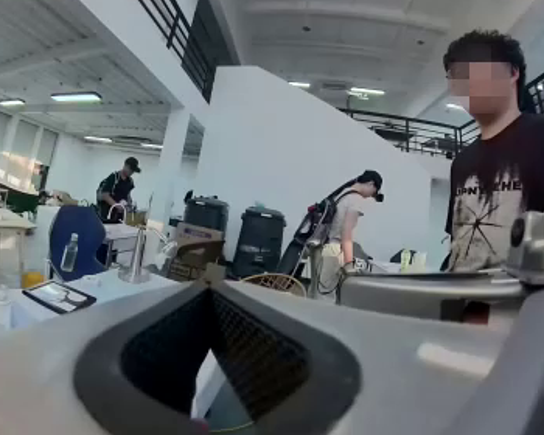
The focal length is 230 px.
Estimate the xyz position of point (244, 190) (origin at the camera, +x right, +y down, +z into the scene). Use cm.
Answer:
(-42.1, -42.4, 371.8)

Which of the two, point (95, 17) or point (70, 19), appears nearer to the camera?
point (95, 17)

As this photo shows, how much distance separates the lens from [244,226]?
3.099 metres

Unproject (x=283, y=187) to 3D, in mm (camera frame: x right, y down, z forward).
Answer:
(189, -465, 3720)

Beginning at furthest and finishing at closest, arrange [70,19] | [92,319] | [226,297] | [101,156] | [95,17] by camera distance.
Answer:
[101,156] > [70,19] > [95,17] > [226,297] > [92,319]

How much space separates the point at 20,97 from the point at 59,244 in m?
4.783

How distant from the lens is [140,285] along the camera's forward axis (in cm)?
89.8

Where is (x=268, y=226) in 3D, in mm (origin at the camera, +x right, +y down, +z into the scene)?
(-47, 110, 3072)

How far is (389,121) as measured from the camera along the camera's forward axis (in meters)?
5.200

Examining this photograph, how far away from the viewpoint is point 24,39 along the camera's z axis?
1.226 meters

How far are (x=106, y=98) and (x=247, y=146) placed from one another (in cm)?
279.4

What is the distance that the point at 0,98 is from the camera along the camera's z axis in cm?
235.1

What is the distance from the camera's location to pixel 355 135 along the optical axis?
12.208ft

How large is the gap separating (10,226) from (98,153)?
442.1cm

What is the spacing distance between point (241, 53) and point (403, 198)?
15.481 feet

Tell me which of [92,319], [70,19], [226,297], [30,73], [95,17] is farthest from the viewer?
[30,73]

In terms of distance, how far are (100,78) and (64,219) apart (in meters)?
2.661

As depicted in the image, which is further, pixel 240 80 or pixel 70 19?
pixel 240 80

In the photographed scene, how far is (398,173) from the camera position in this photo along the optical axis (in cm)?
375.3

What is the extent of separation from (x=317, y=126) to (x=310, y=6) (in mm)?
3046

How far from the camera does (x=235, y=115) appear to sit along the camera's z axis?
3.712 metres

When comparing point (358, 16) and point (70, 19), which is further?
point (358, 16)

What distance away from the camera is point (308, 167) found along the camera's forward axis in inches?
146.47
